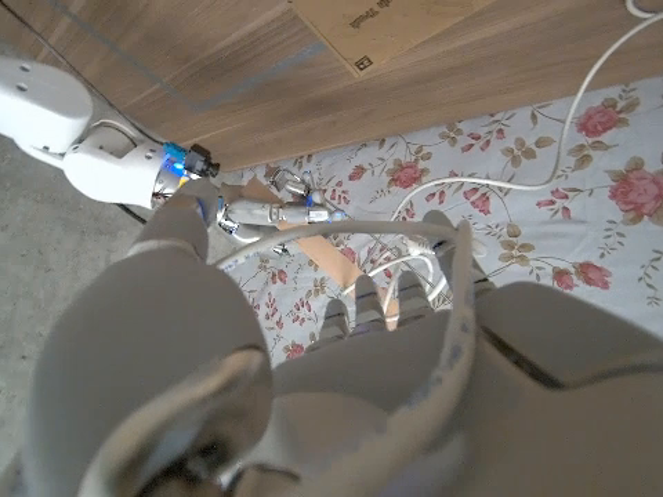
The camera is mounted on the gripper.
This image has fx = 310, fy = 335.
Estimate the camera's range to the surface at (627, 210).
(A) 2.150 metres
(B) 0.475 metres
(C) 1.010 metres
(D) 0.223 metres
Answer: B
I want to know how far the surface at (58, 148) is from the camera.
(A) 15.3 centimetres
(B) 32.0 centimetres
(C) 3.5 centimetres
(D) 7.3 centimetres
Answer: B
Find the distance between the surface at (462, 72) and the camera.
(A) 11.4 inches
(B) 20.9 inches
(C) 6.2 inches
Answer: B
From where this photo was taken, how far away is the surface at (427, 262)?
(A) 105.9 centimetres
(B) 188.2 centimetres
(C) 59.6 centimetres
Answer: C
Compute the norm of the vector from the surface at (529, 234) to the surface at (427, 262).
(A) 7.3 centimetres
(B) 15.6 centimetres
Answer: B
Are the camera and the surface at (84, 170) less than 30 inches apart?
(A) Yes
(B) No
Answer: A
